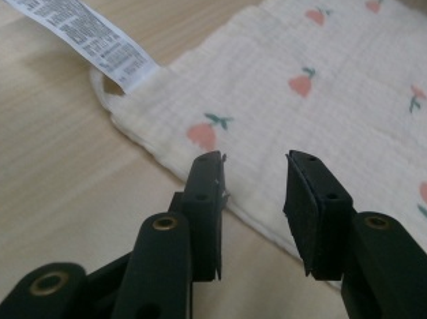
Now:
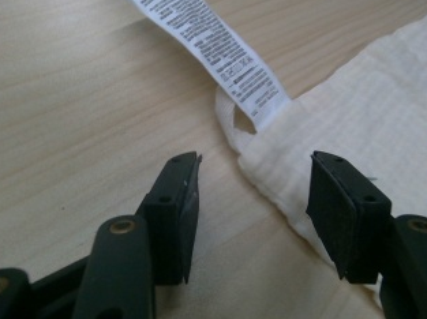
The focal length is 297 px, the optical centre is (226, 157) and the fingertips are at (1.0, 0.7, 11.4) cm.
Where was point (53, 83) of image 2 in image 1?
out of view
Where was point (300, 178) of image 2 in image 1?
[163, 124]
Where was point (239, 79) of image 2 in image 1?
[106, 53]
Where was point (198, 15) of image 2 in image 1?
[64, 4]
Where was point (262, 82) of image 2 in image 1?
[129, 54]
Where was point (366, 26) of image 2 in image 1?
[234, 0]
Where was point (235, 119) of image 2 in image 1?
[105, 86]
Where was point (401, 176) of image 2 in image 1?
[257, 114]
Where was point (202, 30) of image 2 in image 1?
[68, 16]
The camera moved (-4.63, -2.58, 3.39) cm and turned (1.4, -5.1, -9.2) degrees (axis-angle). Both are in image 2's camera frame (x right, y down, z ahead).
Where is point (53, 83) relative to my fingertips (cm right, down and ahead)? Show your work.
Match in image 1: out of view, so can't triangulate
Depth by eye ≈ 12.4 cm
Right of the camera = (x − centre x) × depth ÷ focal length = (53 − 226) × 12.4 ÷ 297 = -7.2 cm
Down from the camera = (y − centre y) × depth ÷ focal length = (83 − 157) × 12.4 ÷ 297 = -3.1 cm
From the fingertips = (right, down, depth) − fingertips = (-7.2, -3.1, 12.4) − (1.0, 0.7, 11.4) = (-8.2, -3.8, 1.0) cm
Is that point where the fingertips would close? no
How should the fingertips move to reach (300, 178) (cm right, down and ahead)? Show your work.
Match in image 1: (163, 124)
Lens distortion: small
With the camera's turn undone = (163, 124) rotated by (-1.4, 5.1, 9.2) degrees = (196, 124)
Parallax in x = 196 − 300 = -104 px
Pixels from centre = 196 − 226 = -30 px
Depth = (focal length × move right − pixels from centre × move ahead) ÷ parallax = (297 × (-4.63) − (-30) × 3.39) ÷ (-104) = (-1375.11 − (-101.7)) ÷ (-104) = -1273.41 ÷ (-104) = 12.2 cm
Right of the camera = (x − centre x) × depth ÷ focal length = (300 − 226) × 12.2 ÷ 297 = 3.0 cm
Down from the camera = (y − centre y) × depth ÷ focal length = (178 − 157) × 12.2 ÷ 297 = 0.9 cm
From the fingertips = (right, down, depth) − fingertips = (3.0, 0.9, 12.2) − (1.0, 0.7, 11.4) = (2.0, 0.2, 0.8) cm
Is that point where the fingertips would close? maybe
